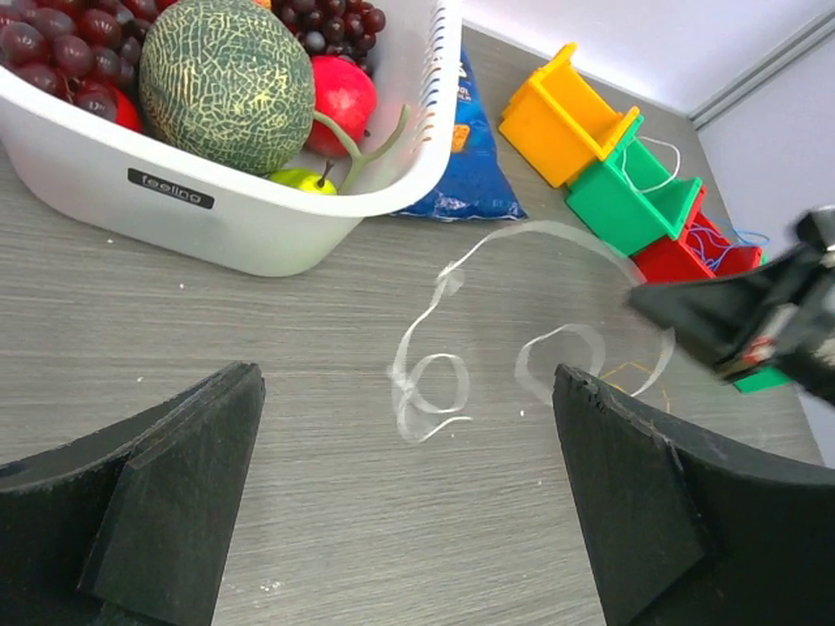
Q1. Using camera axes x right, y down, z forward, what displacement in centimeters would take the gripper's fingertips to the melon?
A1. (-11.4, -15.6, 16.3)

